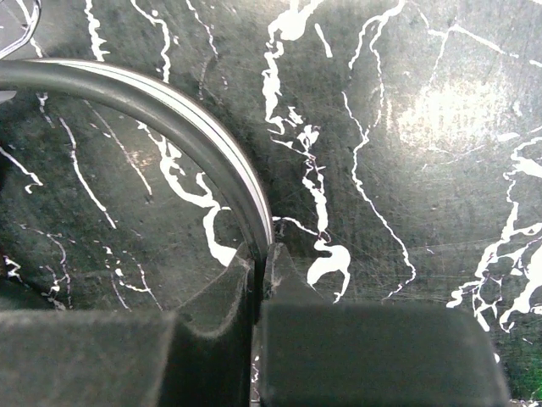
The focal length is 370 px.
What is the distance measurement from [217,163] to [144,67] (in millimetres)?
57

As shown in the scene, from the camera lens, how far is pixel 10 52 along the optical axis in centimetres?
14.8

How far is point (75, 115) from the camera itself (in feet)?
0.51

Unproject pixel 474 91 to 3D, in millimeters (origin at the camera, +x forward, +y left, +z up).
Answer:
(125, -71, 39)

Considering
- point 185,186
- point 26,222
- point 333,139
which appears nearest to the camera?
point 333,139

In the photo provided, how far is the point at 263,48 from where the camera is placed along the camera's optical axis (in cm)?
13.1

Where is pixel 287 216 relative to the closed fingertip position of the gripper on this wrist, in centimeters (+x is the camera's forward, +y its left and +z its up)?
(1.1, -1.0, 1.3)

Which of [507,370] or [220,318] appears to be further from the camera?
[507,370]

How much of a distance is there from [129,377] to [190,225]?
0.474ft

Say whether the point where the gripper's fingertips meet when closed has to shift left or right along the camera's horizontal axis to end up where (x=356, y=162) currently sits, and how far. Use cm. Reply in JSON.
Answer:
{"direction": "right", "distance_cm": 3.7}

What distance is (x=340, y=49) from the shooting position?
0.415 ft

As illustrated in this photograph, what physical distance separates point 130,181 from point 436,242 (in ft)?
0.45

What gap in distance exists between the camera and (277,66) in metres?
0.13

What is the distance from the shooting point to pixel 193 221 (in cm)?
17.1

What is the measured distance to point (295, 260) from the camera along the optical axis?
0.17 m

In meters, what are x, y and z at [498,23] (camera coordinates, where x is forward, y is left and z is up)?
(0.115, -0.073, 0.058)

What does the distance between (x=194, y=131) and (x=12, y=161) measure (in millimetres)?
112

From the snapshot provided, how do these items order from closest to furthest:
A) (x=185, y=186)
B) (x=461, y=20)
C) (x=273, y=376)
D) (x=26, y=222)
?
(x=273, y=376) → (x=461, y=20) → (x=185, y=186) → (x=26, y=222)

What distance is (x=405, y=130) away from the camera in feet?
0.44

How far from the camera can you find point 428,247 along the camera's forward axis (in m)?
0.16

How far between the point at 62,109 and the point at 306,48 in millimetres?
105

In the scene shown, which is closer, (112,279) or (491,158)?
(491,158)

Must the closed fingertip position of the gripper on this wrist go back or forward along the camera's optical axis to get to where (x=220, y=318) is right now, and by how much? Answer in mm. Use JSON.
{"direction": "back", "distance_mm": 76}

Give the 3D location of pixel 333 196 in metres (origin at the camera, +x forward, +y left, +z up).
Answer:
(0.152, -0.026, 0.003)

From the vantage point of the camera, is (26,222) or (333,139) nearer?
(333,139)

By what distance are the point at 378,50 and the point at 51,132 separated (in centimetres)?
13.9

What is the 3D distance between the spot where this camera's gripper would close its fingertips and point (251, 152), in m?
0.04
